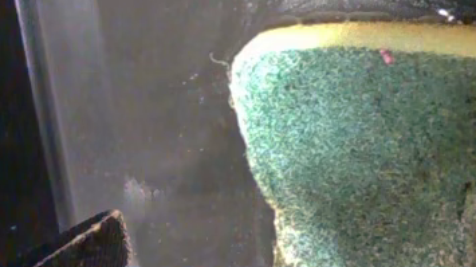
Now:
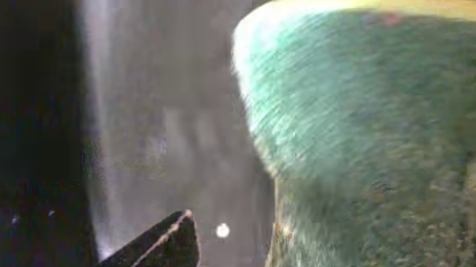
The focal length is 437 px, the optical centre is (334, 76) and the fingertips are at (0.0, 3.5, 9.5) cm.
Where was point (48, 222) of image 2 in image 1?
[10, 238]
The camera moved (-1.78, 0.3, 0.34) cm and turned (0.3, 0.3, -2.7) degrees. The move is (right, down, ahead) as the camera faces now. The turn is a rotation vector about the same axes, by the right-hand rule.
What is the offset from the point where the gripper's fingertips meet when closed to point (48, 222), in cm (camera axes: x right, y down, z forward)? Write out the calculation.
Match in image 1: (10, 238)
Lens distortion: small
With the camera's turn undone = (10, 238) rotated by (-0.3, -0.3, 2.7) degrees = (-2, 226)
Parallax in x = -2 − 48 = -50 px
Pixels from centre = -2 − 334 = -336 px
Depth = (focal length × move right − pixels from centre × move ahead) ÷ parallax = (437 × (-1.78) − (-336) × 0.34) ÷ (-50) = (-777.86 − (-114.24)) ÷ (-50) = -663.62 ÷ (-50) = 13.3 cm
Right of the camera = (x − centre x) × depth ÷ focal length = (48 − 334) × 13.3 ÷ 437 = -8.7 cm
Down from the camera = (y − centre y) × depth ÷ focal length = (222 − 76) × 13.3 ÷ 437 = 4.4 cm
Offset = (right, down, depth) − fingertips = (-8.7, 4.4, 13.3) − (0.0, 3.5, 9.5) = (-8.7, 0.9, 3.8) cm
Between the fingers? no
